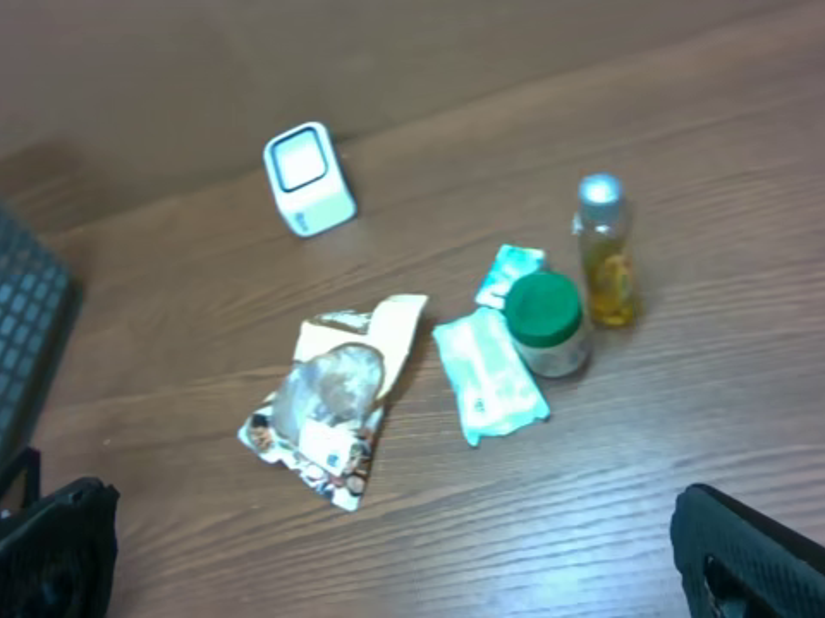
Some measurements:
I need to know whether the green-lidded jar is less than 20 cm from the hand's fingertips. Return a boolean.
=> False
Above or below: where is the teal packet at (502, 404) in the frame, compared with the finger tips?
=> Above
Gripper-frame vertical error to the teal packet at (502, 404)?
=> 22.0 cm down
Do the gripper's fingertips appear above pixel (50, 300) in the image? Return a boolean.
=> False
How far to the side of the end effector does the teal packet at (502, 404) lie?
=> 8.4 cm right
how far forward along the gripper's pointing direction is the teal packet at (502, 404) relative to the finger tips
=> About 35.3 cm
